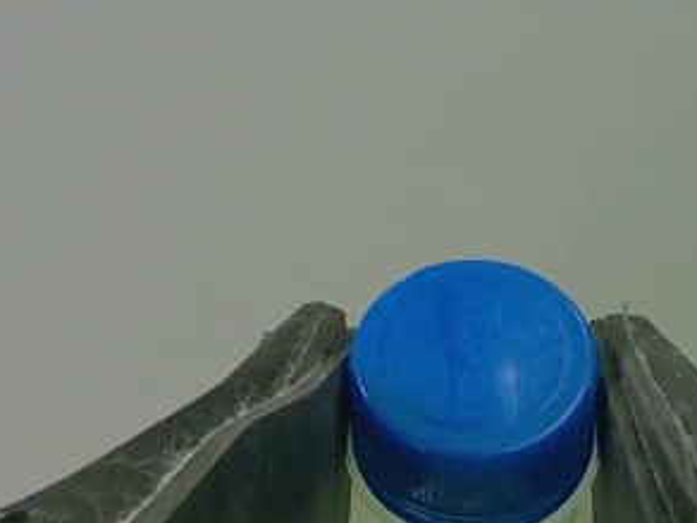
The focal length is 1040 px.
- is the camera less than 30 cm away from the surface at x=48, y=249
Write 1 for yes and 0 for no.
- 0
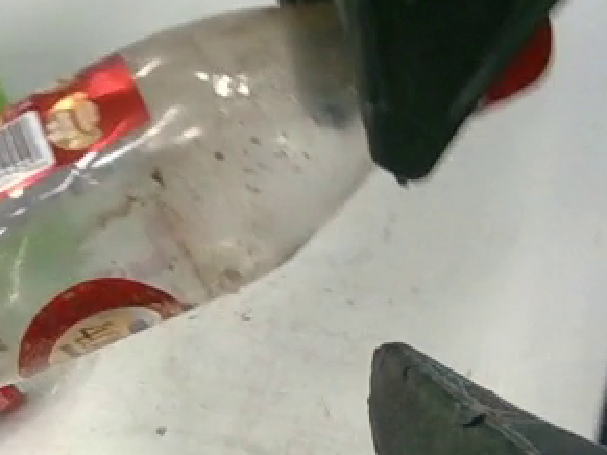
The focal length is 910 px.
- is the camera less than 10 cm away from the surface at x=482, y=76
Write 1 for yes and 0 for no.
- 0
